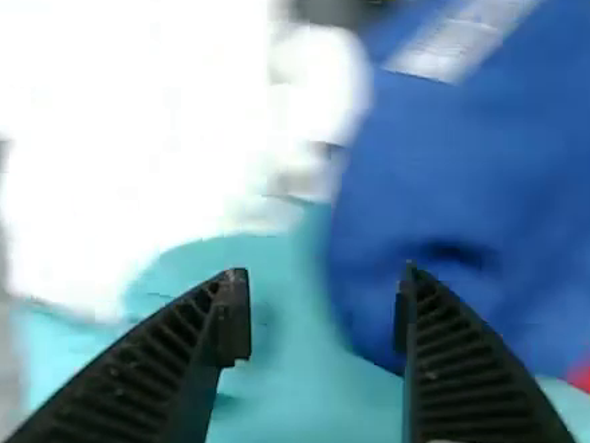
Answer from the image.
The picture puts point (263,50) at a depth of 226 mm.
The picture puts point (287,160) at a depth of 237 mm.
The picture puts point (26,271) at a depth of 229 mm.
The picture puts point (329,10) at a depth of 227 mm.
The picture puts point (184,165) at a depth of 230 mm.
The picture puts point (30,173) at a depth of 221 mm.
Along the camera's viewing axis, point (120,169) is 226 mm out.
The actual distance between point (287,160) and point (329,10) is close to 59 mm.
